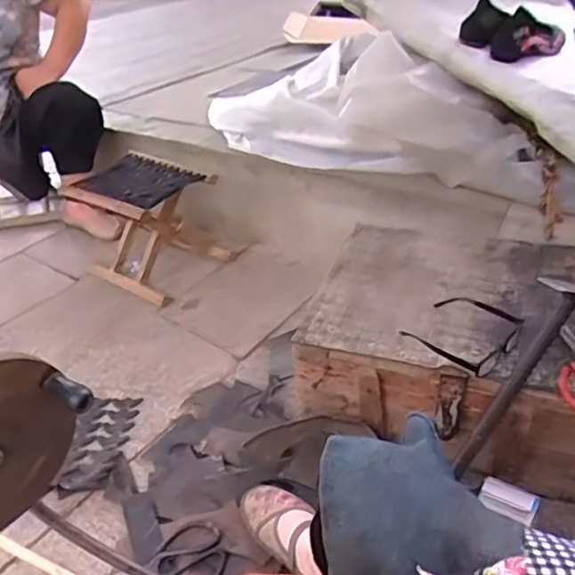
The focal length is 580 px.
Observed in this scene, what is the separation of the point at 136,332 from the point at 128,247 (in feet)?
1.021

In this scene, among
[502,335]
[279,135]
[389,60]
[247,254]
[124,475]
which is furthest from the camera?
[247,254]

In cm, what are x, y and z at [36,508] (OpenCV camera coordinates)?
(-25.3, 22.3, 58.5)

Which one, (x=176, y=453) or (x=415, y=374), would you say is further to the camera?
(x=176, y=453)

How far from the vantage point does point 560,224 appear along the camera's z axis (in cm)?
102.9

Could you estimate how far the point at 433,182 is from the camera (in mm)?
1222

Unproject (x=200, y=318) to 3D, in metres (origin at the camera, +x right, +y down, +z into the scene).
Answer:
(-0.205, 0.073, 1.374)

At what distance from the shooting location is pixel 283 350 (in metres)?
1.232

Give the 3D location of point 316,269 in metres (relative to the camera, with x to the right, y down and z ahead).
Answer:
(0.074, -0.047, 1.479)

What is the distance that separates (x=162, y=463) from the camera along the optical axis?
3.431ft

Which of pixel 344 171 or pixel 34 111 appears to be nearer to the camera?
pixel 344 171

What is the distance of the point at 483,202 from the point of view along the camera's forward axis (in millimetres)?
1155

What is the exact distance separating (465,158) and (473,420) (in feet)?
1.635

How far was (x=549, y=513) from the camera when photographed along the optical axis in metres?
0.919

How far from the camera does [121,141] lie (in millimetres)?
1665

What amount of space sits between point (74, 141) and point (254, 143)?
0.525 m

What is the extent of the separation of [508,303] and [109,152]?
122.6cm

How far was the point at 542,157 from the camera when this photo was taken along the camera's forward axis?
1.046 meters

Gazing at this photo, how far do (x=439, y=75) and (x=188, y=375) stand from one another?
0.781 meters

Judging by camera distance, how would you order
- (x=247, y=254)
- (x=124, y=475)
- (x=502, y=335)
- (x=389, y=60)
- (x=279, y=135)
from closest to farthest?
1. (x=502, y=335)
2. (x=124, y=475)
3. (x=389, y=60)
4. (x=279, y=135)
5. (x=247, y=254)

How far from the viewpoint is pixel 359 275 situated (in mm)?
1041

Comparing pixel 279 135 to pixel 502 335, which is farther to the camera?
pixel 279 135

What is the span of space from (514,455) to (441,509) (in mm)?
518
